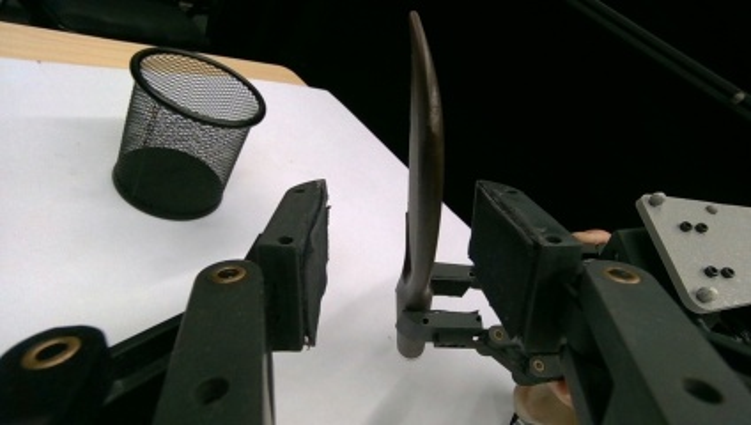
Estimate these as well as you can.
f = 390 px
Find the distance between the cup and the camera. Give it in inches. 10.4 inches
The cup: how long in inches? 5.0 inches
